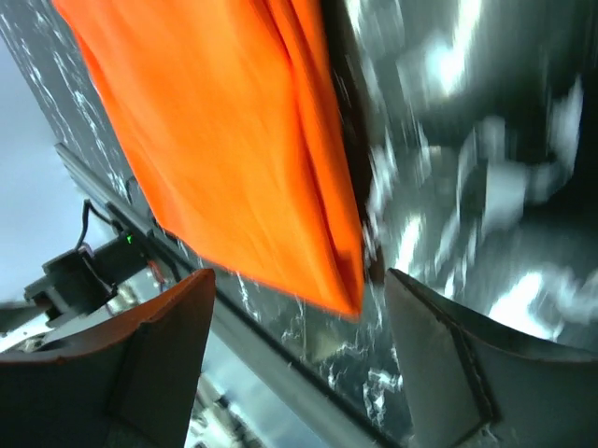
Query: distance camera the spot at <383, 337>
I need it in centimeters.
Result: Around 22.5 cm.
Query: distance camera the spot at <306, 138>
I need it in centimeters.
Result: Around 14.9 cm.
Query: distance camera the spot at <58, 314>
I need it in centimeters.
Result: Around 47.8 cm.
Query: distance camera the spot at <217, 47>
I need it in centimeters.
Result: Around 14.6 cm.
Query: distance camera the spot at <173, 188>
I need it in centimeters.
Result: Around 24.3 cm.
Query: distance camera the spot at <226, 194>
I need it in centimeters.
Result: Around 20.6 cm.
